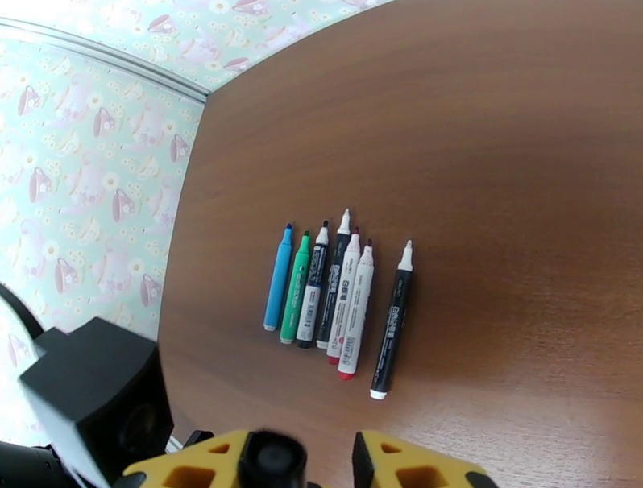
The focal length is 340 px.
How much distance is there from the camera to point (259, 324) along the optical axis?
40.0cm

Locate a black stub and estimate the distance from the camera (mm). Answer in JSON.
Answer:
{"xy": [271, 460], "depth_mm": 65}

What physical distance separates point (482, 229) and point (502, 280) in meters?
0.046

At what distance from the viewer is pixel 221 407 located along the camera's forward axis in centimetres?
41.6

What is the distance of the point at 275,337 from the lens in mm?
378

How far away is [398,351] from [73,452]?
0.260 m

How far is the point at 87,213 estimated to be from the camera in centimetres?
54.2

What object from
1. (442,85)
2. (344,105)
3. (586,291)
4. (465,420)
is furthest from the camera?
(344,105)

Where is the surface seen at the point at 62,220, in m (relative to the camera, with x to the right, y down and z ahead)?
(-0.491, -0.057, 0.500)

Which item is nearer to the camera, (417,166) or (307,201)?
(417,166)

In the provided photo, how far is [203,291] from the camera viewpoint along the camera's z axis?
0.501 meters

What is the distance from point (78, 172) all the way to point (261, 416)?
1.834 ft

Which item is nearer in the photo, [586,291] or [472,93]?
[586,291]

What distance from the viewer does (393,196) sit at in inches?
12.52

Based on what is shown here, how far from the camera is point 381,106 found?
1.154ft

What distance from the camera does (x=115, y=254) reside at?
588mm

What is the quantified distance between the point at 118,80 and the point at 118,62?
4.5 cm

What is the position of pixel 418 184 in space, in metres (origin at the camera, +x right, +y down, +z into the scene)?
(0.089, -0.055, 0.302)
